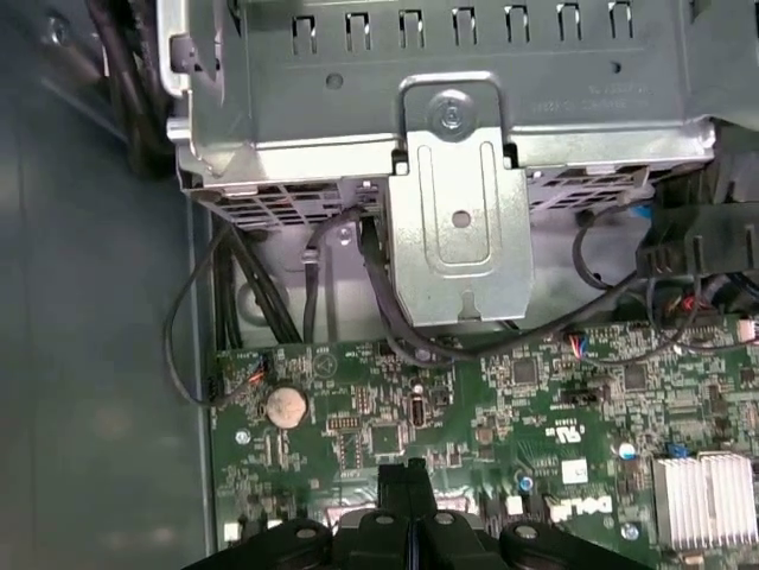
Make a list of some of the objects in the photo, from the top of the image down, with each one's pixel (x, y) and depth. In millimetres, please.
1. black cable: [123, 69], 137 mm
2. silver metal bracket: [458, 209], 163 mm
3. black plastic part: [701, 240], 171 mm
4. black cable: [313, 247], 254 mm
5. black cable: [370, 248], 177 mm
6. black cable: [247, 258], 247 mm
7. black cable: [204, 263], 219 mm
8. black cable: [582, 270], 233 mm
9. black cable: [228, 285], 256 mm
10. black cable: [281, 334], 251 mm
11. green circuit board: [533, 422], 242 mm
12. silver heat sink: [706, 501], 234 mm

